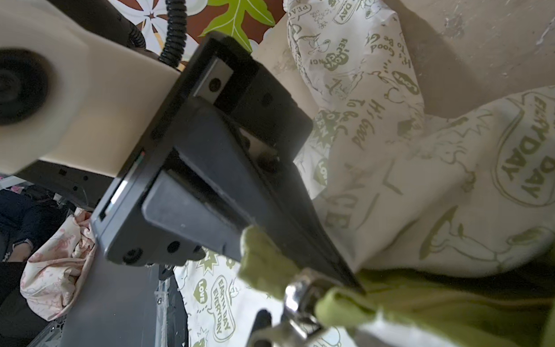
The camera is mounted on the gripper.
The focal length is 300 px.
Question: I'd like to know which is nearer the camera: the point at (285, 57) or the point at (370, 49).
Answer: The point at (370, 49).

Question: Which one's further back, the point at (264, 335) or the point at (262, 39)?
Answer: The point at (262, 39).

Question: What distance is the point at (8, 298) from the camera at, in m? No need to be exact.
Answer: 1.02 m.

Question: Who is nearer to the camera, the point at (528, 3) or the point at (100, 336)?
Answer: The point at (528, 3).

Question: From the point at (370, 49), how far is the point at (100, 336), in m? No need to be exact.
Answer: 0.68 m.

